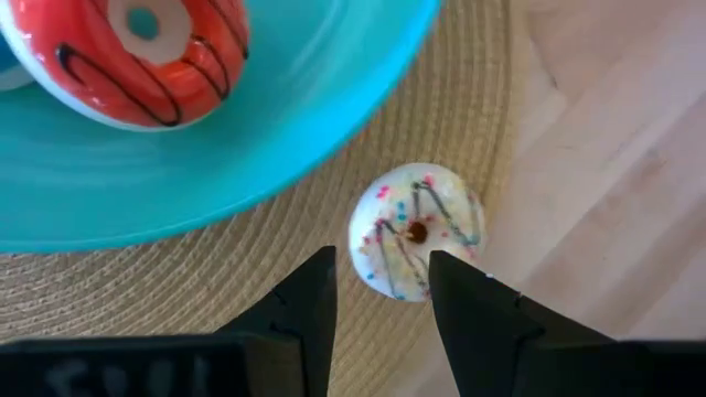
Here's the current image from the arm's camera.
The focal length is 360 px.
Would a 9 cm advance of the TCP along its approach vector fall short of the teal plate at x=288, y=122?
No
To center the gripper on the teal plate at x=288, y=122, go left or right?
Left
